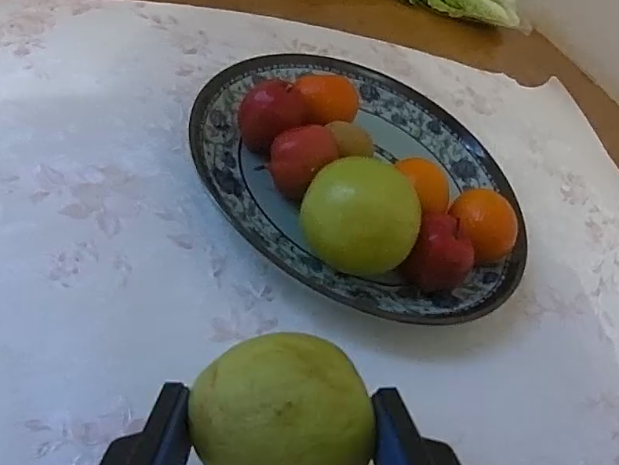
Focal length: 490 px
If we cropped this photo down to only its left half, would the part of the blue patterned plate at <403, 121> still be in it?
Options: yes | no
no
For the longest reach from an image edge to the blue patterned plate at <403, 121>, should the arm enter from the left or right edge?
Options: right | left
left
